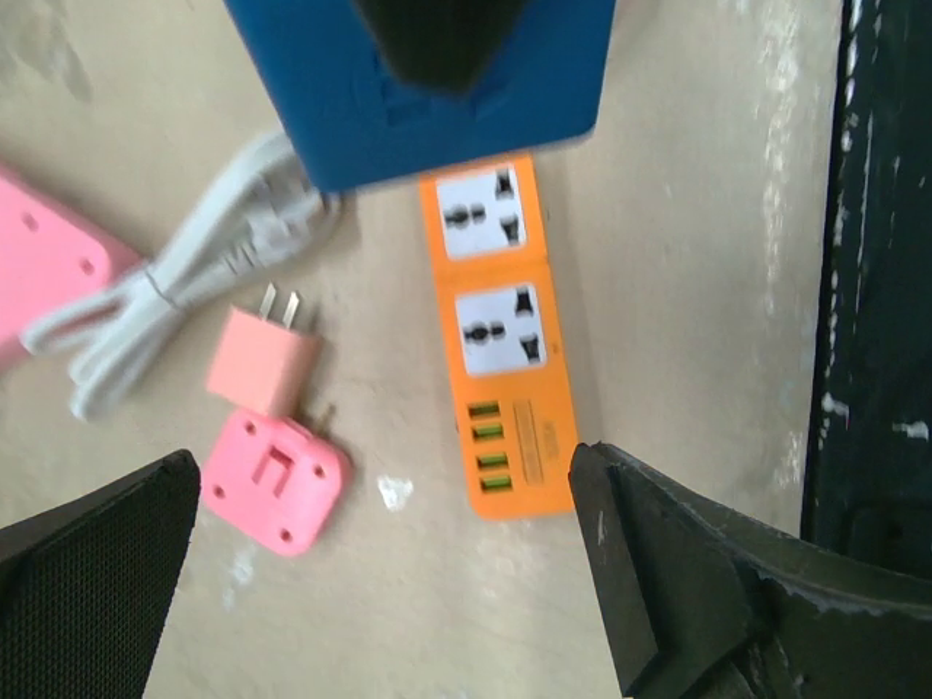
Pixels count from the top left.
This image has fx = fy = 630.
If a tool sweeps the pink adapter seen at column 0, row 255 leftward in the camera image, does the pink adapter get closer to the power strip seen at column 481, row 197?
Answer:
no
A hand sweeping in sideways from the left side of the frame would come level with which one first, the power strip or the pink adapter?
Answer:
the pink adapter
